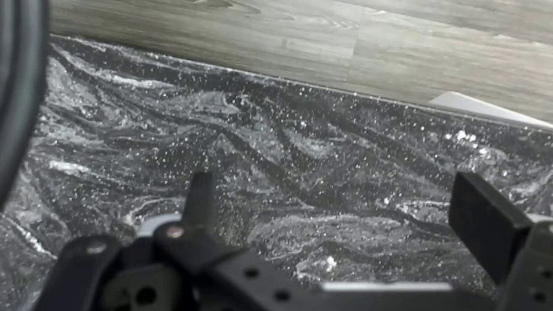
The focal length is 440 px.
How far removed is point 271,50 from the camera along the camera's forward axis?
141.4 centimetres

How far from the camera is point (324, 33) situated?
1415 mm

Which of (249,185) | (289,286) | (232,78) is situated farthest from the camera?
(249,185)

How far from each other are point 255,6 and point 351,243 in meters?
1.10

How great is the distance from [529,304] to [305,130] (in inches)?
12.55

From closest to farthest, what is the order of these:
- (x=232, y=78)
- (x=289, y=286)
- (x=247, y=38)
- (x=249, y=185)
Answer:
(x=289, y=286)
(x=232, y=78)
(x=249, y=185)
(x=247, y=38)

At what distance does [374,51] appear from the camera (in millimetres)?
1445

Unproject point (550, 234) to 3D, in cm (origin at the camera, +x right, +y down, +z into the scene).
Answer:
(7.1, 2.0, 11.9)

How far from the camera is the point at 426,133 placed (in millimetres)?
410

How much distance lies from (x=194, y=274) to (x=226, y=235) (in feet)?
1.10

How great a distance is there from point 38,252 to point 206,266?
1.275 feet

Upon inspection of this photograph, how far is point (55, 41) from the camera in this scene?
0.36 m

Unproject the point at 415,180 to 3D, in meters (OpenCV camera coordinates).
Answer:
(0.131, 0.023, 0.424)

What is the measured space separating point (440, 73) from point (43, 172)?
1.36 meters

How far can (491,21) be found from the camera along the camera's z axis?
1.45 metres

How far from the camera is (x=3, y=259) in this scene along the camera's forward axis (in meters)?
0.41

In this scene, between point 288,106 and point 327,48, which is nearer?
point 288,106

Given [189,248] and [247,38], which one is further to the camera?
[247,38]

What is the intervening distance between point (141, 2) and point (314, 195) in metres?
1.15

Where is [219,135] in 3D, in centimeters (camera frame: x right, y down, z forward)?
(-5.2, -1.8, 39.6)

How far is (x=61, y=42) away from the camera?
0.36 m

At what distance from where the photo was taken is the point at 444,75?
1486 mm

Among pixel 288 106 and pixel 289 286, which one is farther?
pixel 288 106
